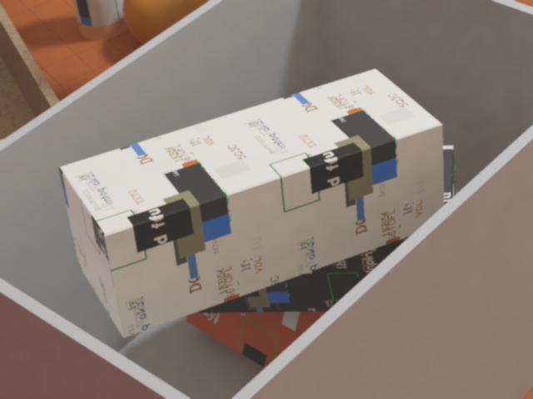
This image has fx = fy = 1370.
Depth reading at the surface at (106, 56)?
Approx. 128.4 cm.
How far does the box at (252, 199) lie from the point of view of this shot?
Approx. 75.4 cm.
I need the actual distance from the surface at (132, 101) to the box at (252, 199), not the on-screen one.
Approx. 17.5 cm.
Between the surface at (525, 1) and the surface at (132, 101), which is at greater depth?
The surface at (525, 1).
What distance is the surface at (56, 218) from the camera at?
Approx. 88.3 cm.
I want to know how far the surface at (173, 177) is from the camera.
Approx. 76.4 cm.
